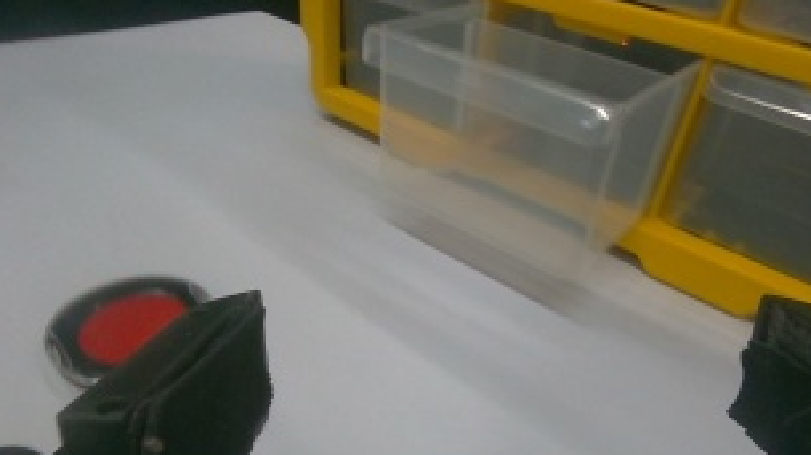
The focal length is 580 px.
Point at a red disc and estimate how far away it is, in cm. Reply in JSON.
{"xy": [131, 317], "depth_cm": 22.9}
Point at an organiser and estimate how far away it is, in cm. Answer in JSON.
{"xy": [527, 123], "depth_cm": 20.9}
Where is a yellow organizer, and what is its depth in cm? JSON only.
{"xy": [695, 262], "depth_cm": 28.3}
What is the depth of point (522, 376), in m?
0.236
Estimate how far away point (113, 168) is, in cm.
33.5
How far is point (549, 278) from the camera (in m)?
0.293
